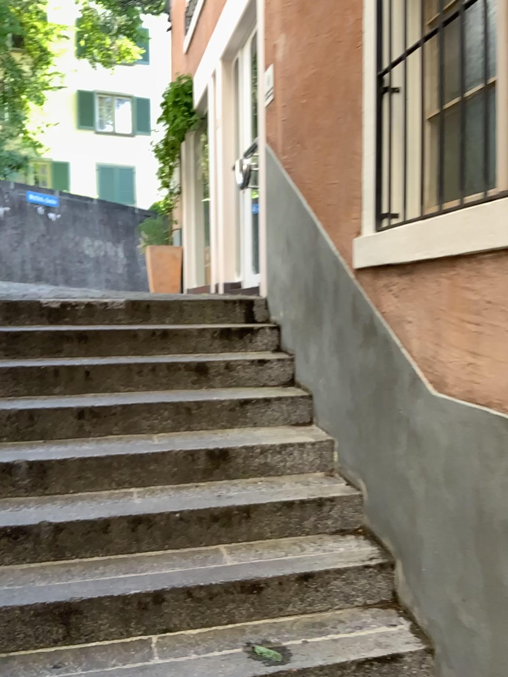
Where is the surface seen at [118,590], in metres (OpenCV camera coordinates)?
(-0.46, 0.85, 2.12)

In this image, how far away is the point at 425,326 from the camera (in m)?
2.08

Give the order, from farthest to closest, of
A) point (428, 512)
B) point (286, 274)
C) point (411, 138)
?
point (286, 274)
point (411, 138)
point (428, 512)

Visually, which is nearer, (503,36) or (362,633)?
(503,36)

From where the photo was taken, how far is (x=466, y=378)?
1.86 m

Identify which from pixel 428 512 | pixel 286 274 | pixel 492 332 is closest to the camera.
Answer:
pixel 492 332

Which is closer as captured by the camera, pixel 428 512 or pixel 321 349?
pixel 428 512

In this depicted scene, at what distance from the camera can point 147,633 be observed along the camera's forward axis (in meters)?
2.12

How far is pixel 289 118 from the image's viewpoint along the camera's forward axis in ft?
11.5

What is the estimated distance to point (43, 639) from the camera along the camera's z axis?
81.2 inches

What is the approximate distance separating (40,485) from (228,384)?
3.57 ft

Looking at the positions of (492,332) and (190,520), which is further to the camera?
(190,520)

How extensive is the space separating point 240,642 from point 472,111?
1.94 meters

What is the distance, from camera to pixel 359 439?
8.71 feet

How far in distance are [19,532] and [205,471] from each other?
78cm

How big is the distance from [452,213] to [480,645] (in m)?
1.26

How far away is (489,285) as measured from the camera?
1743 millimetres

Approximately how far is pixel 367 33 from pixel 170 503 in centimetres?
201

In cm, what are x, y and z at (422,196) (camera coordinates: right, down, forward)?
(60, -51, 221)

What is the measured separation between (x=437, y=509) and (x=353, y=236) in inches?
45.2

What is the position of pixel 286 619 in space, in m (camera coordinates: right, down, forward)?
(0.12, 0.99, 2.21)

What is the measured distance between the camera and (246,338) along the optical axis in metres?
3.77

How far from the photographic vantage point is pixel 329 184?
2900 millimetres
